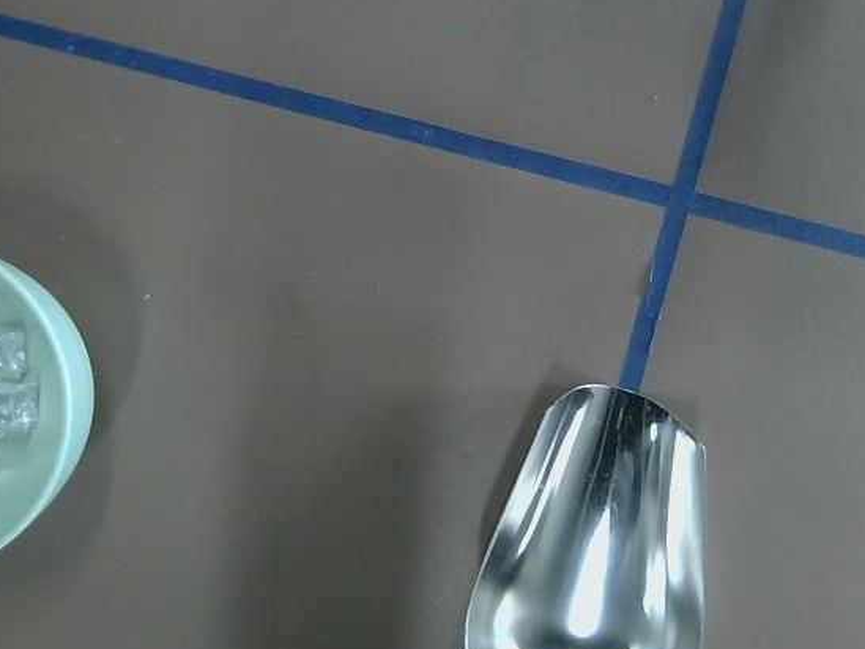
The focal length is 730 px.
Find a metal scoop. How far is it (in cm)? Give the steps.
Pixel: (593, 547)
Edge pixels: (495, 528), (703, 528)
Apparent size = 703 − 495 = 208 px
True size ≈ 9.1 cm
Depth = focal length × true size ÷ apparent size = 730 × 9.1 ÷ 208 = 31.9 cm
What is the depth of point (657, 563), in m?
0.312
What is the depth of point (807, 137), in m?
0.326
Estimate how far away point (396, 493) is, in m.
0.335
